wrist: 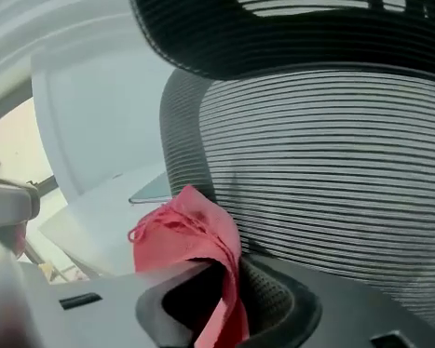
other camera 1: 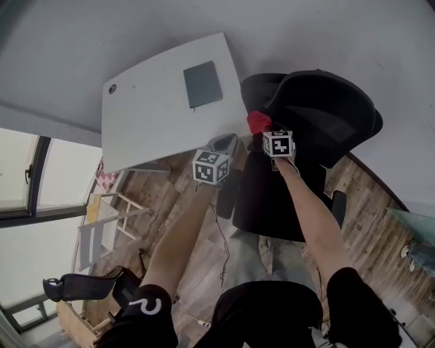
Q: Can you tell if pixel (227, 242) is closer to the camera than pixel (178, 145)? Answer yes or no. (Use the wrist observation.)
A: yes
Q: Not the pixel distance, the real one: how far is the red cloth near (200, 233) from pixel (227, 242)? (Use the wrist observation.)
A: 2.4 cm
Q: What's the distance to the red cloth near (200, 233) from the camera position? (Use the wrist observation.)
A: 10.9 cm
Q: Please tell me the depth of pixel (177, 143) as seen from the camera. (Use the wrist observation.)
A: 14.9 cm
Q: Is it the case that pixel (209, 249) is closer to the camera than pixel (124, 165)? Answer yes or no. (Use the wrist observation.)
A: yes
